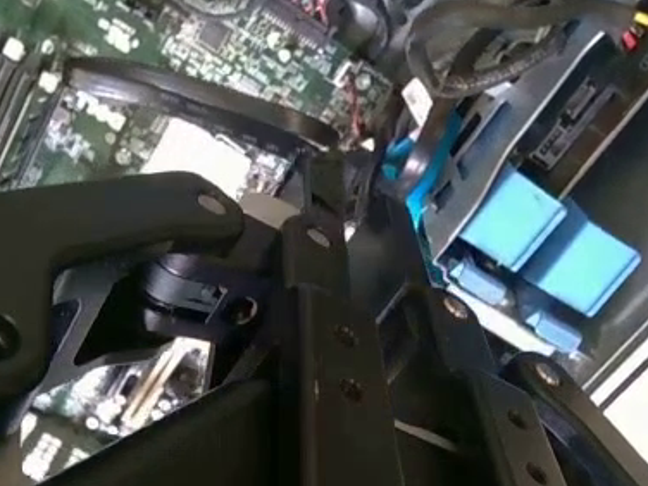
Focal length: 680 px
- depth from camera for point (83, 388)
No need to be exact. Answer in a sentence.
- That's 40 centimeters.
- Camera distance of point (519, 57)? No need to be exact. Tell me briefly.
- 23 centimeters.
- Along the viewing direction, how far away is point (643, 267)? No need to be exact. Tell me briefly.
- About 23 centimeters from the camera.
- Say whether point (433, 428) sits closer to the lens than point (12, 31) does. Reply YES or NO.
- YES
- What's the camera depth reading for point (226, 316)? No need to be exact. Answer in a sentence.
- It's about 11 centimeters away.
- does point (331, 121) exceed 80 centimeters in distance from the camera
Reply YES or NO.
- NO
- Between point (331, 121) and point (643, 267), what's the distance? No need to be exact. Tell me briefly.
- Around 16 centimeters.
